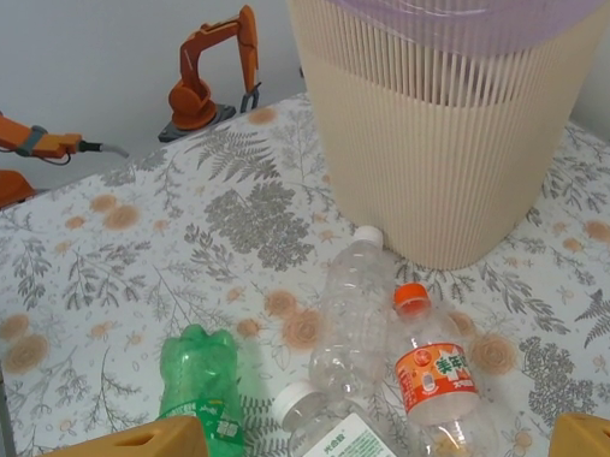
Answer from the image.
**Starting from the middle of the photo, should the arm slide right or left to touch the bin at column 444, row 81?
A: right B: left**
A

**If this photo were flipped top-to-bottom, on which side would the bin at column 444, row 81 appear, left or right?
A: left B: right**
B

